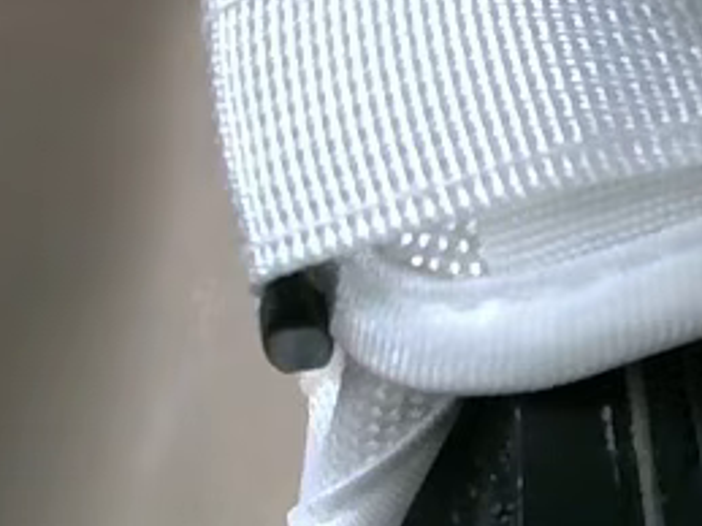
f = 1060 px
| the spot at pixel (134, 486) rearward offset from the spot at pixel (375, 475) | 2.5 inches. |
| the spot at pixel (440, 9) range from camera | 2.7 inches. |
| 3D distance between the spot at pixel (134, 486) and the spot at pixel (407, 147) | 3.4 inches. |
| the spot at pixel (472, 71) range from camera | 2.6 inches. |
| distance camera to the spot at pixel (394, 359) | 2.7 inches. |
